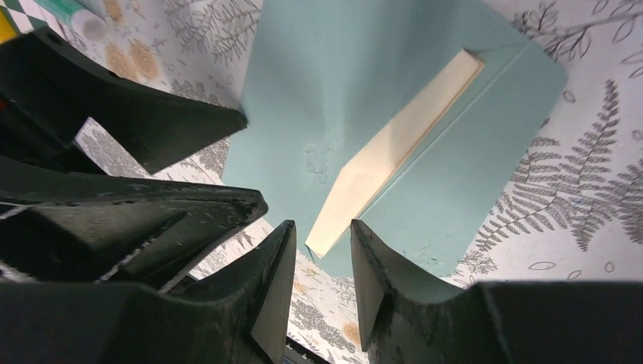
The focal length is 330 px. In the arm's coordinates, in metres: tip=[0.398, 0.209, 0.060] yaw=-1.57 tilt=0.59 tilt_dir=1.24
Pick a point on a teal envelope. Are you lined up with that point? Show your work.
Teal envelope: pixel (346, 57)
Spot straight below the gripper: (375, 164)
Offset right in the image ≈ -0.020 m
Offset up in the image ≈ 0.056 m
Image right, in the arm's axes = (cos(yaw), sin(yaw)) = (cos(-1.57), sin(-1.57)) = (0.001, -1.000)
Image up, in the arm's axes = (-sin(yaw), cos(yaw)) = (1.000, 0.001)
Move = offset right × image right + offset up × image up = -0.020 × (0.001, -1.000) + 0.056 × (1.000, 0.001) = (0.056, 0.020) m
Goal = tip + move = (0.398, 0.209) + (0.056, 0.020) = (0.454, 0.229) m
Distance to move = √(0.056² + 0.020²) = 0.059 m
Lined up (within 0.02 m)? 0.059 ≥ 0.02, so no
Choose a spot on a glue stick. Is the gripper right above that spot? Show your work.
Glue stick: pixel (86, 20)
Spot straight below the gripper: (375, 164)
Offset right in the image ≈ -0.232 m
Offset up in the image ≈ 0.051 m
Image right, in the arm's axes = (cos(yaw), sin(yaw)) = (cos(-1.57), sin(-1.57)) = (0.001, -1.000)
Image up, in the arm's axes = (-sin(yaw), cos(yaw)) = (1.000, 0.001)
Move = offset right × image right + offset up × image up = -0.232 × (0.001, -1.000) + 0.051 × (1.000, 0.001) = (0.051, 0.232) m
Goal = tip + move = (0.398, 0.209) + (0.051, 0.232) = (0.449, 0.441) m
Distance to move = √(0.051² + 0.232²) = 0.238 m
Lined up (within 0.02 m)? 0.238 ≥ 0.02, so no
